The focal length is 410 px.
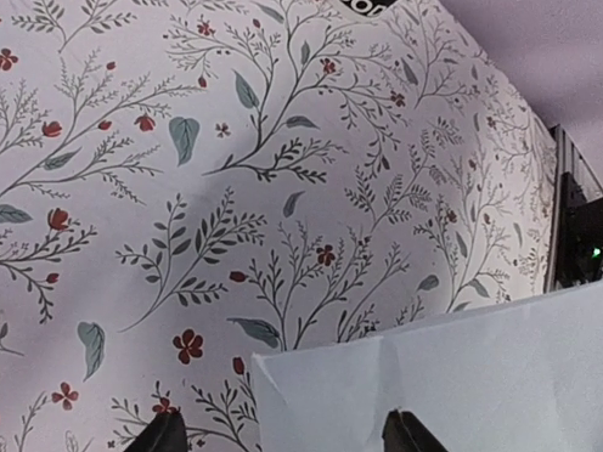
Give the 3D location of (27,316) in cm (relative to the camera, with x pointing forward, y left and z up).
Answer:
(16.4, 12.9, -4.3)

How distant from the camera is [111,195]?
204 millimetres

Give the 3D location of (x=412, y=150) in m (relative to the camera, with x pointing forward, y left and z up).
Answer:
(0.344, -0.096, 0.065)

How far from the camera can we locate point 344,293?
26.1 centimetres

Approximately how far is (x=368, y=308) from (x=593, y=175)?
620 millimetres

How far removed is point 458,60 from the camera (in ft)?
1.51

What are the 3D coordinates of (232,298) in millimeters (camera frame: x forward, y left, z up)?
(222, 37, -40)

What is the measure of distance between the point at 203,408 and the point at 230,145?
6.12 inches

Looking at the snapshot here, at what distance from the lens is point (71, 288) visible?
0.588 feet

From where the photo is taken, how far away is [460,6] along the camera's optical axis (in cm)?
52.6

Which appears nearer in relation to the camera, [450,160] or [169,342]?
[169,342]

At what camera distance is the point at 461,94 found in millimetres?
430

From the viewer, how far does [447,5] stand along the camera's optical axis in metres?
0.53

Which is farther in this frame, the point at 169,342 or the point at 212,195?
the point at 212,195

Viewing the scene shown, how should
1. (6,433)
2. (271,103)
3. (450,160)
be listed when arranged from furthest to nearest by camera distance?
(450,160)
(271,103)
(6,433)

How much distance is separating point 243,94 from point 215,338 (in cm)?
16.1

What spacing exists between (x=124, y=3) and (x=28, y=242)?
0.591ft

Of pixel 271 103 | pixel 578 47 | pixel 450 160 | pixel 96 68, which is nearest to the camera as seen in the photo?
pixel 96 68

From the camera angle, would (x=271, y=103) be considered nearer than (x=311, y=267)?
No

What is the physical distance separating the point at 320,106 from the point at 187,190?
12.9 centimetres

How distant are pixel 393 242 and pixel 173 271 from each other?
16.1 centimetres

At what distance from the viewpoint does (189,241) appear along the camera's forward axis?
219 mm

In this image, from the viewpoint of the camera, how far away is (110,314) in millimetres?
186
